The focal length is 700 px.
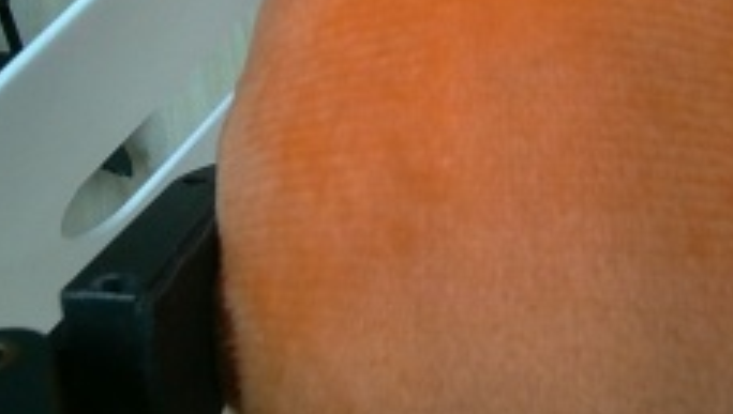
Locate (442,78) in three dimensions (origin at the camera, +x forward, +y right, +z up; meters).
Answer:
(0.064, 0.007, 0.012)

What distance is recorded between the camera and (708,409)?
0.194ft

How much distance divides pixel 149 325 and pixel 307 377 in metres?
0.015

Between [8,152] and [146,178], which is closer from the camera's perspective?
[8,152]

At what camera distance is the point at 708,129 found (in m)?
0.062

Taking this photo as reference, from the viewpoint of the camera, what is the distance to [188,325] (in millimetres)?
75

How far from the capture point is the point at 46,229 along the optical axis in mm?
140

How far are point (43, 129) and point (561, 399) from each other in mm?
99

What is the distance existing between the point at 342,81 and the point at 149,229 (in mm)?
29

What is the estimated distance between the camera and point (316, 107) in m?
0.068

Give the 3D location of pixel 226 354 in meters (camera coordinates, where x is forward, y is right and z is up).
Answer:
(0.078, -0.015, -0.016)

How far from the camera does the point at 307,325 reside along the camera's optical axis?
0.067m

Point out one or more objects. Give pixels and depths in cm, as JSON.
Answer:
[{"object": "orange plush toy", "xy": [538, 181], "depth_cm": 6.1}]

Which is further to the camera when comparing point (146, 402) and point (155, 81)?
point (155, 81)

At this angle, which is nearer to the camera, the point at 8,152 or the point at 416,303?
the point at 416,303

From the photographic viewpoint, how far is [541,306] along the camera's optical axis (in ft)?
0.197

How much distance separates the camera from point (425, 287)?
0.205 feet
